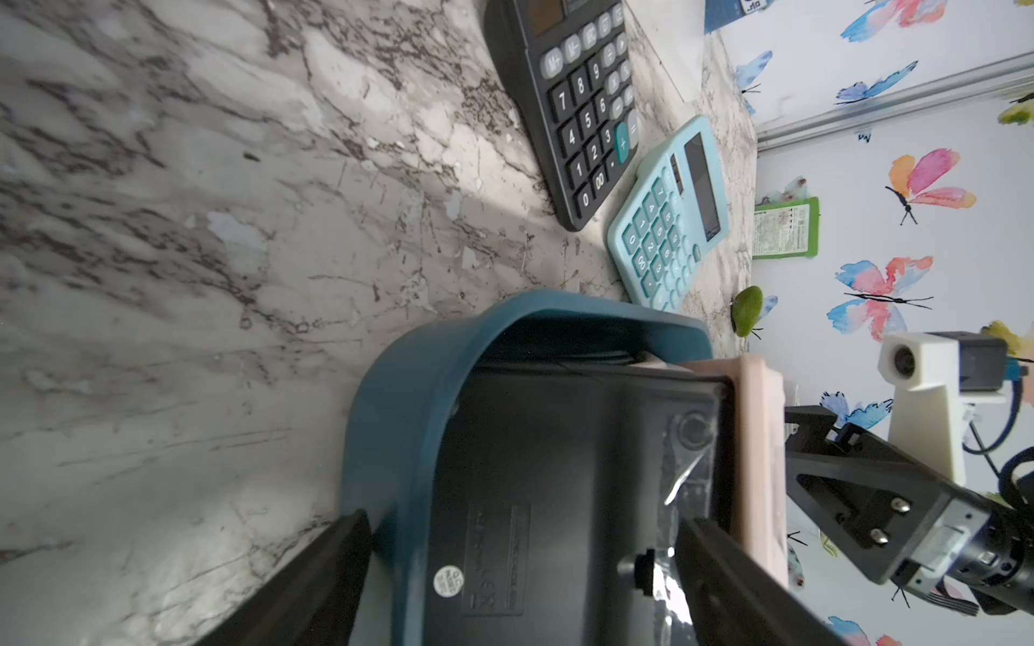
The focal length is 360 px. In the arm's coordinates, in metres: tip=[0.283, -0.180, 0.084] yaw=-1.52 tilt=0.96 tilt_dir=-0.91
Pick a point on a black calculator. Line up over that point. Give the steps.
Black calculator: pixel (558, 43)
Going straight down, the gripper lands at: (467, 509)
Offset right in the picture ~ 0.072 m
Offset up in the picture ~ 0.184 m
Picture right, in the arm's axes = (cos(yaw), sin(yaw)) = (cos(-1.52), sin(-1.52)) = (0.051, -0.999)
Picture up, in the arm's axes = (-sin(yaw), cos(yaw)) = (0.999, 0.051)
Move = offset right * picture right + offset up * picture up = 0.072 * (0.051, -0.999) + 0.184 * (0.999, 0.051) = (0.187, -0.063) m
New position = tip + move = (0.283, -0.180) + (0.187, -0.063) = (0.470, -0.243) m
Distance to move = sqrt(0.187**2 + (-0.063)**2) = 0.197 m
Lined up before moving (within 0.02 m)? 0.197 >= 0.02, so no
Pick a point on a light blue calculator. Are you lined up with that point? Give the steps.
Light blue calculator: pixel (669, 225)
Going straight down, the gripper lands at: (467, 509)
Offset right in the picture ~ 0.227 m
Offset up in the picture ~ 0.133 m
Picture right, in the arm's axes = (cos(yaw), sin(yaw)) = (cos(-1.52), sin(-1.52)) = (0.051, -0.999)
Picture up, in the arm's axes = (-sin(yaw), cos(yaw)) = (0.999, 0.051)
Move = offset right * picture right + offset up * picture up = 0.227 * (0.051, -0.999) + 0.133 * (0.999, 0.051) = (0.144, -0.220) m
New position = tip + move = (0.283, -0.180) + (0.144, -0.220) = (0.427, -0.400) m
Distance to move = sqrt(0.144**2 + (-0.220)**2) = 0.263 m
Lined up (within 0.02 m)? 0.263 >= 0.02, so no
